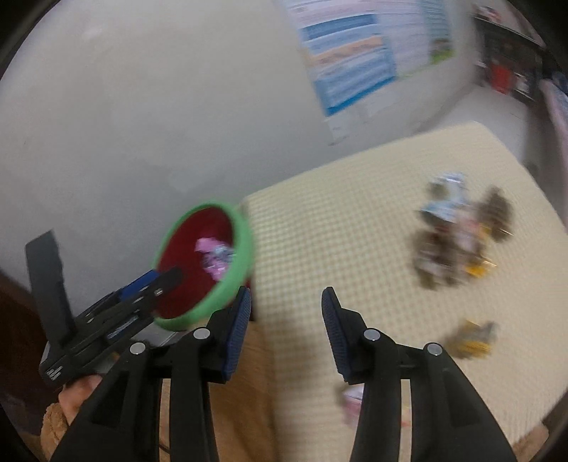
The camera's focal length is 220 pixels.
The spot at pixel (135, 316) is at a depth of 5.1 inches.
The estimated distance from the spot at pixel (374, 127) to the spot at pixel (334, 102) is 9.3 inches.
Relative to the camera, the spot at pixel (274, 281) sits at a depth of 11.3 inches.
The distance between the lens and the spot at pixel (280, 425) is 7.1 inches.
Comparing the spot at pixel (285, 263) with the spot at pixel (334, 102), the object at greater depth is the spot at pixel (334, 102).
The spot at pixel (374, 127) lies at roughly 26.7 inches from the camera.
